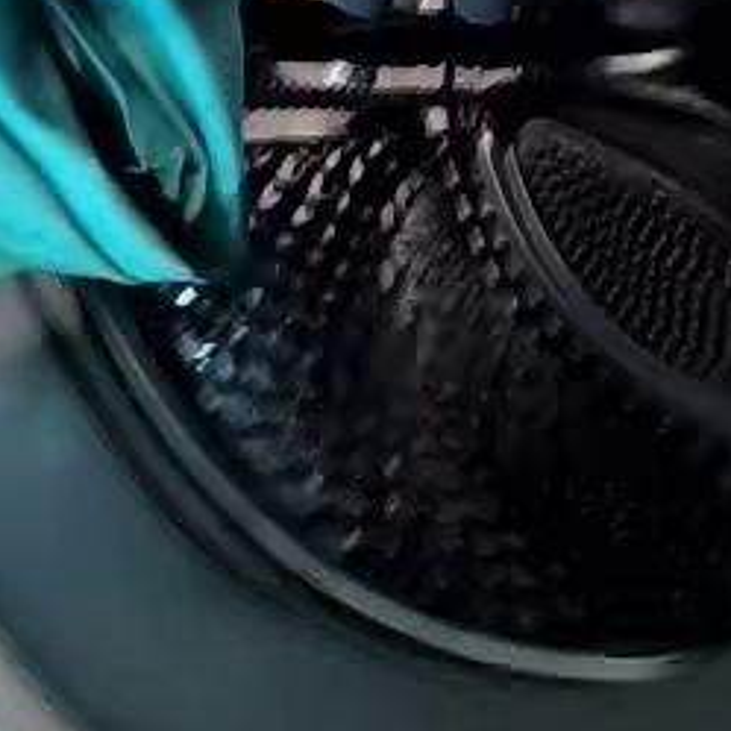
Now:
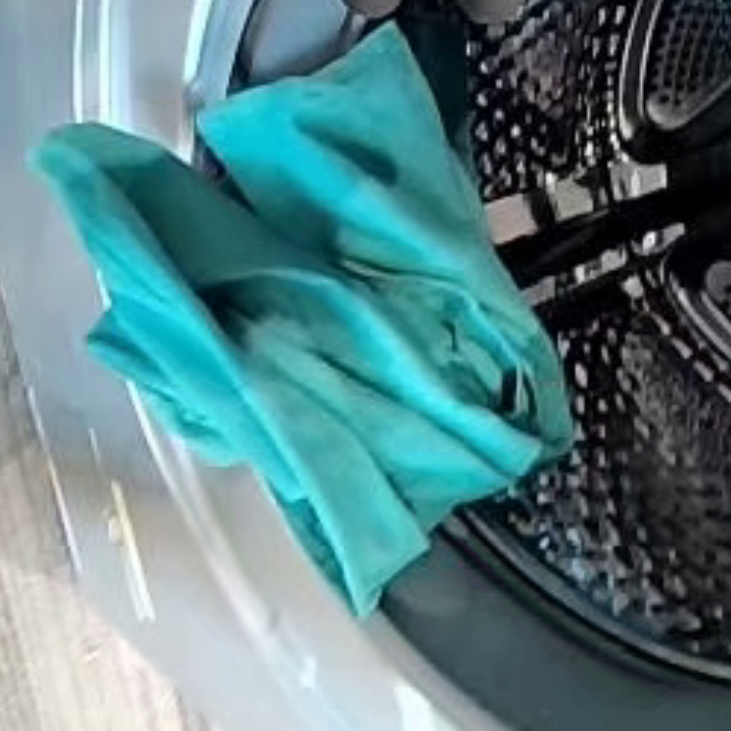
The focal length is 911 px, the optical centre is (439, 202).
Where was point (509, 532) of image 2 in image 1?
[104, 317]
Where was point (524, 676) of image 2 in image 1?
[46, 532]
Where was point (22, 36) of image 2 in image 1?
out of view
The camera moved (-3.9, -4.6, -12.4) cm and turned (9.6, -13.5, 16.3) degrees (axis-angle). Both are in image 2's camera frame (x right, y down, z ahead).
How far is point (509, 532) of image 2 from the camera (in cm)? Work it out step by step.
In image 1: (104, 317)
Lens distortion: small
Without the rotation = (104, 317) rotated by (-9.6, 13.5, -16.3) degrees = (387, 525)
Parallax in x = 387 - 509 = -122 px
Pixels from centre = 387 - 439 = -52 px
Depth = (focal length * move right - pixels from centre * move ahead) / parallax = (911 * (-3.9) - (-52) * (-12.4)) / (-122) = (-3552.9 - 644.8) / (-122) = -4197.7 / (-122) = 34.4 cm
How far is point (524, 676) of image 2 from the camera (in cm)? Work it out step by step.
In image 1: (46, 532)
Lens distortion: small
Without the rotation = (46, 532) rotated by (-9.6, 13.5, -16.3) degrees = (386, 762)
Parallax in x = 386 - 524 = -138 px
Pixels from centre = 386 - 439 = -53 px
Depth = (focal length * move right - pixels from centre * move ahead) / parallax = (911 * (-3.9) - (-53) * (-12.4)) / (-138) = (-3552.9 - 657.2) / (-138) = -4210.1 / (-138) = 30.5 cm
